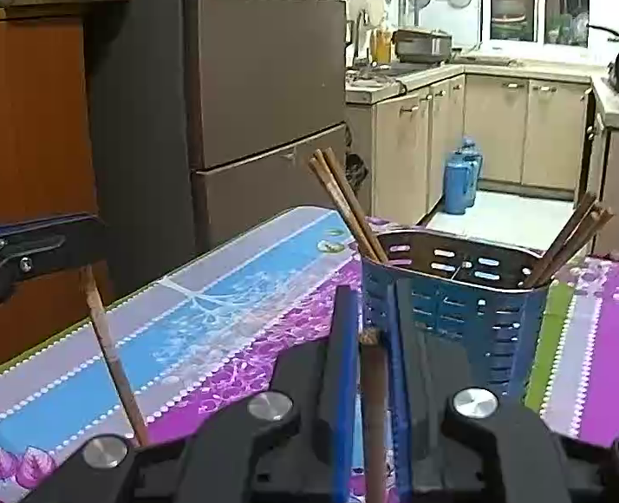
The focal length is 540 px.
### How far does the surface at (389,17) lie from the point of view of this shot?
Approximately 310.2 centimetres

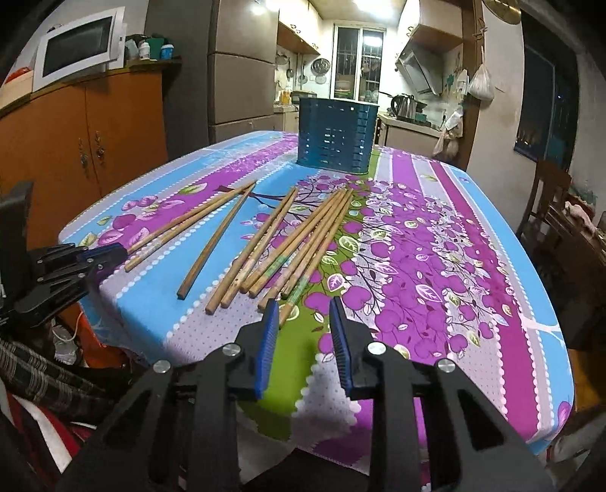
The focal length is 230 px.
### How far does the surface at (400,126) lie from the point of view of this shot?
Approximately 144.0 centimetres

